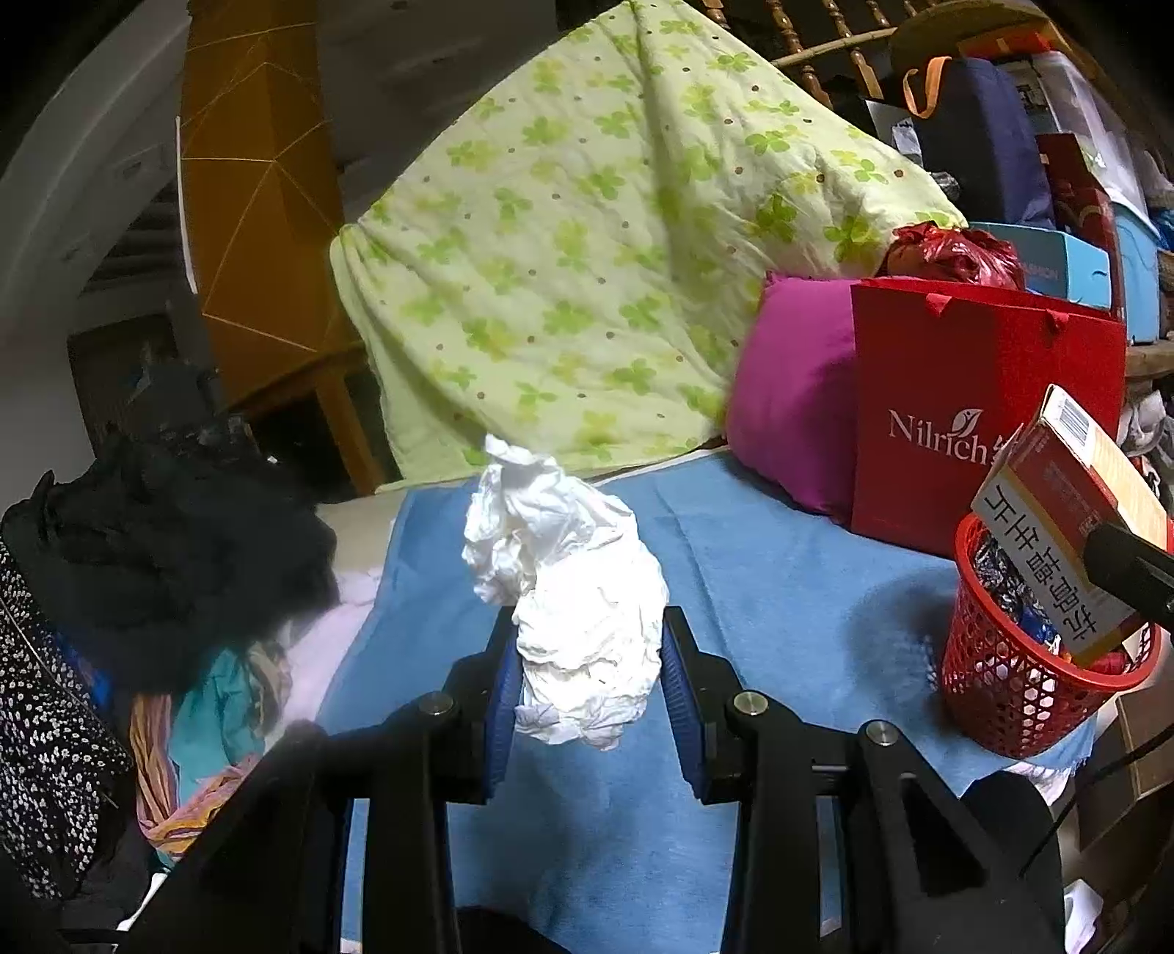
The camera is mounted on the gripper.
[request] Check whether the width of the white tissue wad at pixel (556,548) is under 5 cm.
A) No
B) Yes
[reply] B
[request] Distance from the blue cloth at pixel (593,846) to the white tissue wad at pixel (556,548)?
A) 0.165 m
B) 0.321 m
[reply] B
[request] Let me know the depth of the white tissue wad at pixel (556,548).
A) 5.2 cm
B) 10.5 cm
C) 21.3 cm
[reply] B
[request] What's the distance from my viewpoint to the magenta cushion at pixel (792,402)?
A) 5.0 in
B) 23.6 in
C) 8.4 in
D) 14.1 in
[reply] B
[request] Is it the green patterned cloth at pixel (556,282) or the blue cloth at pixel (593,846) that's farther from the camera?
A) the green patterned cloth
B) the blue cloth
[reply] A
